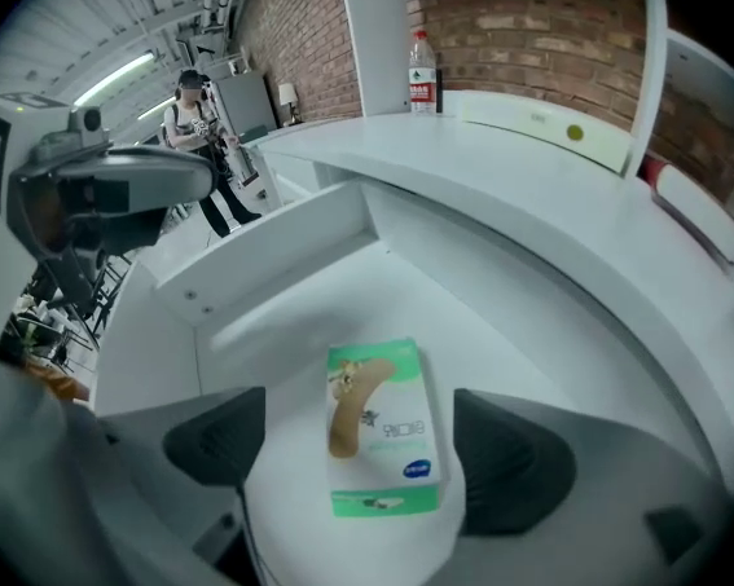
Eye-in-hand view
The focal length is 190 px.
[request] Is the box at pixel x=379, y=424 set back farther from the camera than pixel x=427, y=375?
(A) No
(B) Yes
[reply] (A)
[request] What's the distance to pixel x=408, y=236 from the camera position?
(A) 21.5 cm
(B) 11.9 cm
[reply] (A)
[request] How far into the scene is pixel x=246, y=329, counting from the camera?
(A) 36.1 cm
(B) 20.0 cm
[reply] (B)
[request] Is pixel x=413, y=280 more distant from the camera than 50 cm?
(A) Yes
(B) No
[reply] (B)
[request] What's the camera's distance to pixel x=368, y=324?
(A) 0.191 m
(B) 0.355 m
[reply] (A)
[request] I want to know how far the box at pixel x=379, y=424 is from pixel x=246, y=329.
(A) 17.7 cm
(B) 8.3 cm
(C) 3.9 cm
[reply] (A)
